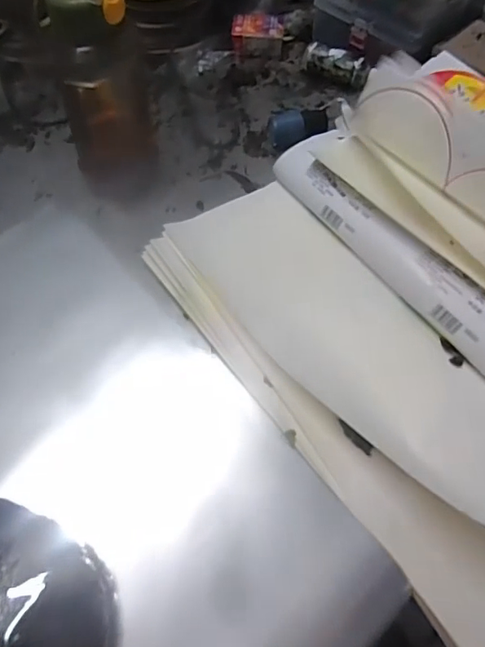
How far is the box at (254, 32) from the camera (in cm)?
71.8
